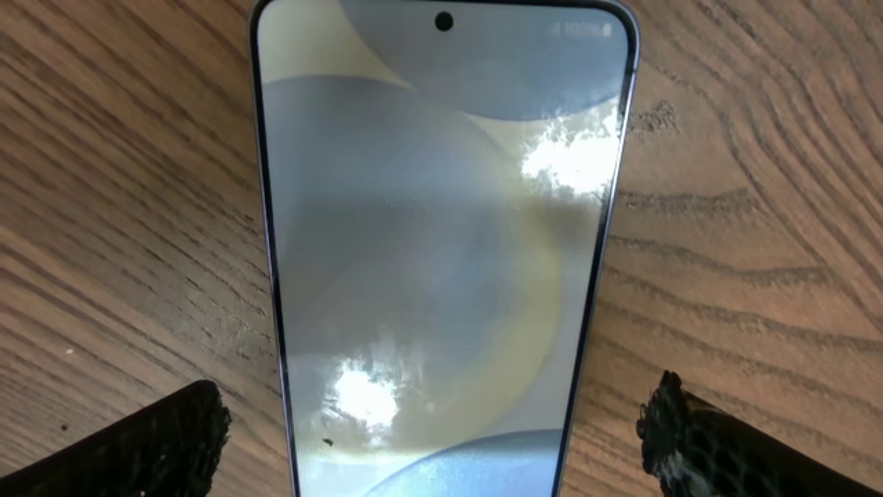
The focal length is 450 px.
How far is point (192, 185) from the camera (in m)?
0.103
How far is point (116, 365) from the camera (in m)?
0.121
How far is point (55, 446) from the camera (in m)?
0.130
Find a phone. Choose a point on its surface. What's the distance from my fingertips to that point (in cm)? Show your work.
Where the fingertips would meet: pixel (438, 408), depth ≈ 9.5 cm
Phone: pixel (443, 105), depth ≈ 8.9 cm
Forward = object depth − fingertip depth = 8.9 − 9.5 = -0.6 cm
Right of the fingertips ≈ 0.1 cm
Down from the fingertips ≈ -6.2 cm
Total distance = √(forward² + right² + down²) = √((-0.6)² + 0.1² + (-6.2)²) = 6.2 cm
